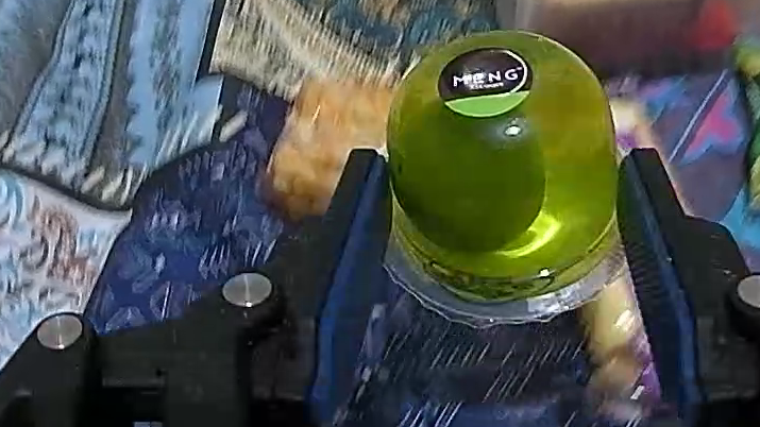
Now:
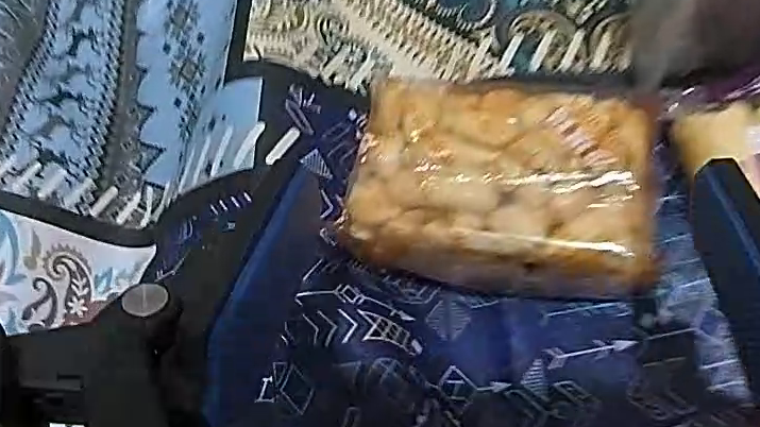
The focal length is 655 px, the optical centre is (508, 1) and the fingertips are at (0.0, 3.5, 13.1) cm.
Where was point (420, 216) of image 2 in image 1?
[324, 168]
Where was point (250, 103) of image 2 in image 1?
[212, 95]
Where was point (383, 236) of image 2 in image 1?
[296, 184]
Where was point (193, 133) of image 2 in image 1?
[168, 125]
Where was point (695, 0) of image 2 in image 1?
[529, 25]
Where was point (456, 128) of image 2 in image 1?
[358, 114]
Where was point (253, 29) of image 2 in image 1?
[218, 47]
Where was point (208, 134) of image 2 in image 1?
[180, 122]
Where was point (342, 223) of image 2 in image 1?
[268, 175]
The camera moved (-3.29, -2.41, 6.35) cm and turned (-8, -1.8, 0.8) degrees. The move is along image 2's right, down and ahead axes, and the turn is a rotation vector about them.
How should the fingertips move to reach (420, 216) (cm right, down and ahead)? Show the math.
Same point in image 1: (324, 168)
Lens distortion: small
Corrected for the turn = (324, 168) rotated by (8, 1.8, -0.8) degrees = (352, 75)
Shift in y = 75 - 216 = -141 px
Pixels from centre = 75 - 1 = 74 px
Depth = (focal length · move down - pixels from centre · move ahead) / shift = (655 · (-2.41) - 74 · 6.35) / (-141) = (-1578.55 - 469.9) / (-141) = -2048.45 / (-141) = 14.5 cm
Right of the camera ≈ -2.0 cm
Down from the camera ≈ 5.0 cm
From the fingertips = (right, down, depth) - fingertips = (-2.0, 5.0, 14.5) - (0.0, 3.5, 13.1) = (-2.0, 1.5, 1.4) cm
Between the fingers? no
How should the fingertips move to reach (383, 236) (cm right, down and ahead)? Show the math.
Same point in image 1: (296, 184)
Lens distortion: significant, but it mostly cancels in the depth
Corrected for the turn = (296, 184) rotated by (8, 1.8, -0.8) degrees = (326, 90)
Shift in y = 90 - 236 = -146 px
Pixels from centre = 90 - 1 = 89 px
Depth = (focal length · move down - pixels from centre · move ahead) / shift = (655 · (-2.41) - 89 · 6.35) / (-146) = (-1578.55 - 565.15) / (-146) = -2143.7 / (-146) = 14.7 cm
Right of the camera ≈ -3.0 cm
Down from the camera ≈ 5.6 cm
From the fingertips = (right, down, depth) - fingertips = (-3.0, 5.6, 14.7) - (0.0, 3.5, 13.1) = (-3.0, 2.1, 1.6) cm
Between the fingers? no
